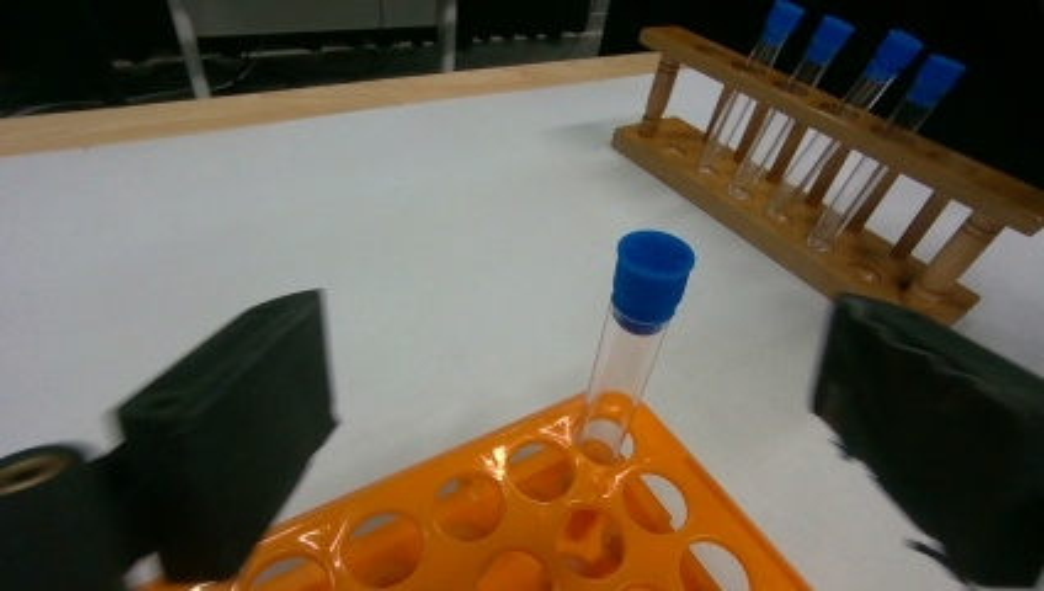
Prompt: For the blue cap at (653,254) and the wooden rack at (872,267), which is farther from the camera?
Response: The wooden rack is the more distant one.

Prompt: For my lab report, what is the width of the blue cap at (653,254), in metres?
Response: Just about 0.015 m.

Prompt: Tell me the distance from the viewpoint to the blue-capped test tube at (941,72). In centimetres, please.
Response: Around 24.8 cm.

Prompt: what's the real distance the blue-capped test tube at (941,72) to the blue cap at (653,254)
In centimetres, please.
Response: 23.4 cm

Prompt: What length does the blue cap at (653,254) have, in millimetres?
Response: About 22 mm, I think.

